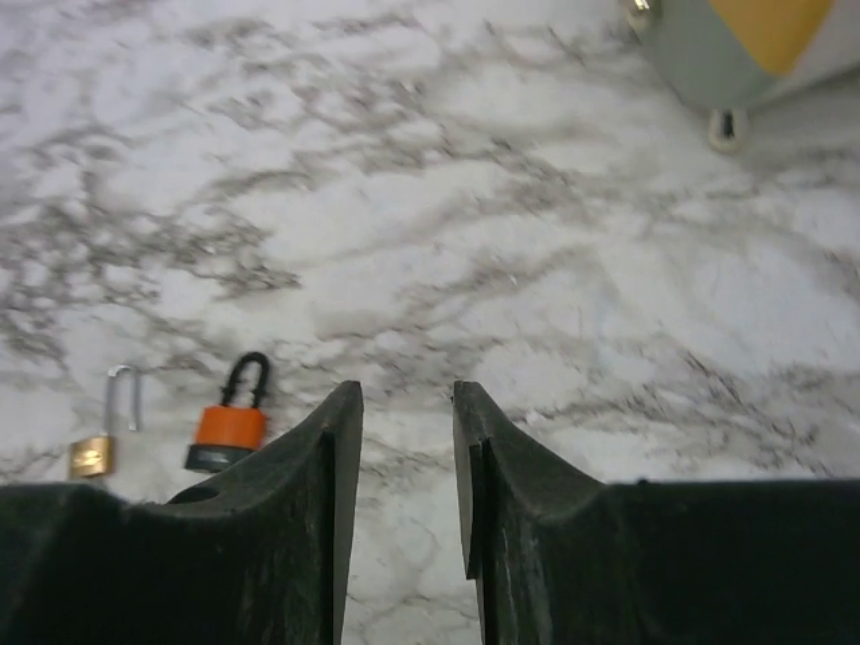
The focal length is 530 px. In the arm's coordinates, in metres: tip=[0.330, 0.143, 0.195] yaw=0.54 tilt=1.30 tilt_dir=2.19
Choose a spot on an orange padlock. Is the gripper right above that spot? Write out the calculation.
Orange padlock: at (231, 433)
Going straight down, the gripper lands at: (493, 472)
Error right in the picture ~ -0.162 m
Error up in the picture ~ 0.028 m
Picture right, in the arm's axes = (cos(yaw), sin(yaw)) = (cos(0.54), sin(0.54)) = (0.858, 0.514)
Picture up, in the arm's axes = (-sin(yaw), cos(yaw)) = (-0.514, 0.858)
Move = error right * picture right + error up * picture up = -0.162 * (0.858, 0.514) + 0.028 * (-0.514, 0.858) = (-0.153, -0.059) m
Goal = tip + move = (0.330, 0.143) + (-0.153, -0.059) = (0.177, 0.084) m
Length of the move = sqrt((-0.153)**2 + (-0.059)**2) = 0.164 m
Lined up (within 0.02 m)? 0.164 >= 0.02, so no
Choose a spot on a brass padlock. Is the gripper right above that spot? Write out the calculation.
Brass padlock: at (90, 456)
Going straight down, the gripper lands at: (493, 472)
Error right in the picture ~ -0.278 m
Error up in the picture ~ 0.021 m
Picture right, in the arm's axes = (cos(yaw), sin(yaw)) = (cos(0.54), sin(0.54)) = (0.858, 0.514)
Picture up, in the arm's axes = (-sin(yaw), cos(yaw)) = (-0.514, 0.858)
Move = error right * picture right + error up * picture up = -0.278 * (0.858, 0.514) + 0.021 * (-0.514, 0.858) = (-0.249, -0.125) m
Goal = tip + move = (0.330, 0.143) + (-0.249, -0.125) = (0.081, 0.018) m
Length of the move = sqrt((-0.249)**2 + (-0.125)**2) = 0.279 m
Lined up (within 0.02 m)? 0.279 >= 0.02, so no
